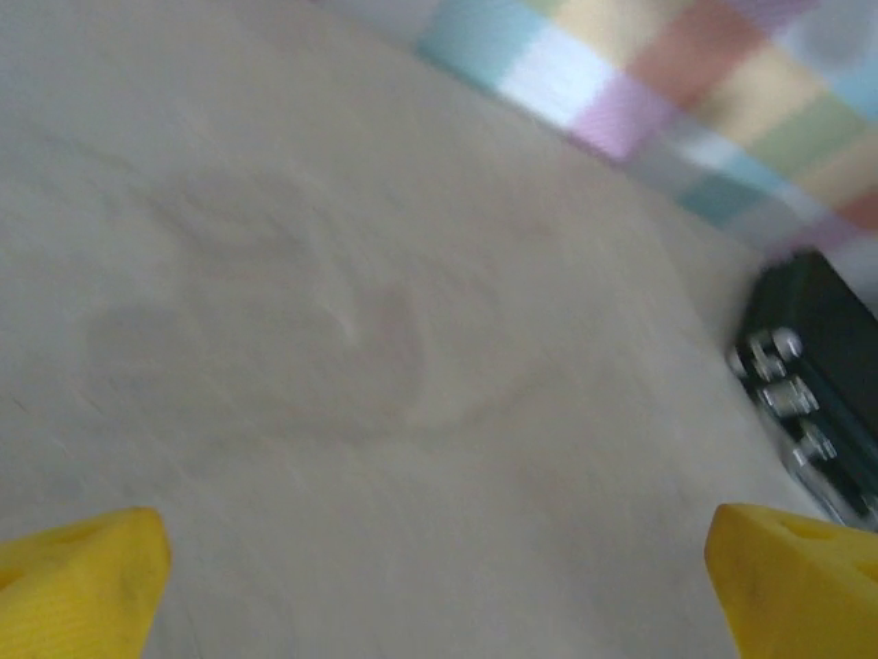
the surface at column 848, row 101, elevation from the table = 168 millimetres.
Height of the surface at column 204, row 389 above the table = 0 millimetres.
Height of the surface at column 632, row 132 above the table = 36 millimetres.
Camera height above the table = 271 millimetres.
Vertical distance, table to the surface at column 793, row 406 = 32 millimetres.
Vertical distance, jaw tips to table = 186 millimetres.
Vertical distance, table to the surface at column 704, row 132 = 74 millimetres.
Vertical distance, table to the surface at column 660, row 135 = 48 millimetres.
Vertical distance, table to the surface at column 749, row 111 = 113 millimetres.
